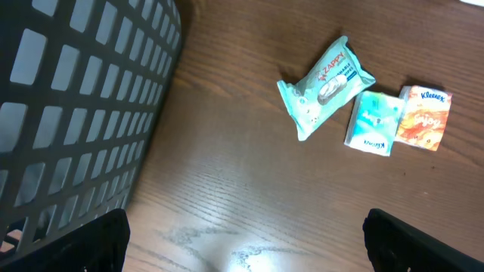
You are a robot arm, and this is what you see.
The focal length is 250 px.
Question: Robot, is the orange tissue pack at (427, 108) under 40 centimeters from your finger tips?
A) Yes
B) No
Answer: A

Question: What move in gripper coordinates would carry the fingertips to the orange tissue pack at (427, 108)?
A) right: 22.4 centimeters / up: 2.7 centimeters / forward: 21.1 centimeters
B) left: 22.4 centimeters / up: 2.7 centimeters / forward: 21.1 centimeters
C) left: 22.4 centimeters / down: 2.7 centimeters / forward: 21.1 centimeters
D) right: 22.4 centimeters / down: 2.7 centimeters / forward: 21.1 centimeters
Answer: D

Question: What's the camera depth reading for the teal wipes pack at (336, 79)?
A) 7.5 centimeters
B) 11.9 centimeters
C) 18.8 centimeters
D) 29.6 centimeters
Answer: D

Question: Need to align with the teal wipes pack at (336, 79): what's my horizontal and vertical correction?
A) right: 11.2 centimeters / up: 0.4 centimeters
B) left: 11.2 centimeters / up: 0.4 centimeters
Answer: A

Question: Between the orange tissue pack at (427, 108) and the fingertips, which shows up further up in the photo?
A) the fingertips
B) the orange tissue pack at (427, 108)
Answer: B

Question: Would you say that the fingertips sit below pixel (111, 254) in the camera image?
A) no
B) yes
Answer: A

